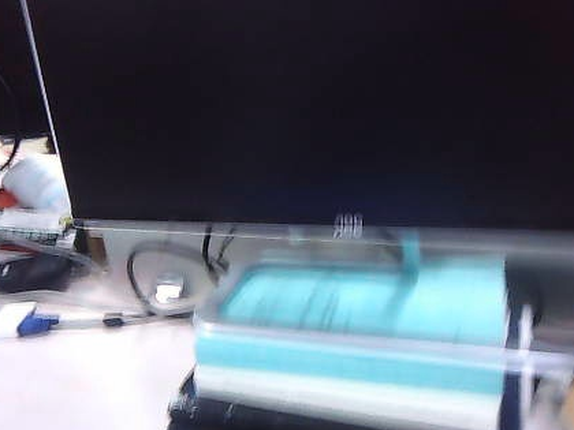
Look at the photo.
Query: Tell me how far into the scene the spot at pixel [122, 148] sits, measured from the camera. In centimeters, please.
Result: Looks like 54.2 centimeters.
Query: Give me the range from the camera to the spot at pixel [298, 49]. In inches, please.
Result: Estimated at 18.3 inches.
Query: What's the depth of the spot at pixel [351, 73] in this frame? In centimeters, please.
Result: 45.9 centimeters from the camera.
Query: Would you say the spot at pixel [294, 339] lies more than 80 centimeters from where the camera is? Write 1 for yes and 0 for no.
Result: 0
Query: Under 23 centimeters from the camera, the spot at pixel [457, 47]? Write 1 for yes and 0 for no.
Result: 0
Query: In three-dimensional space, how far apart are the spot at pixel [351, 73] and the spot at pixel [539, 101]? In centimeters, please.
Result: Somewhere around 13.2 centimeters.
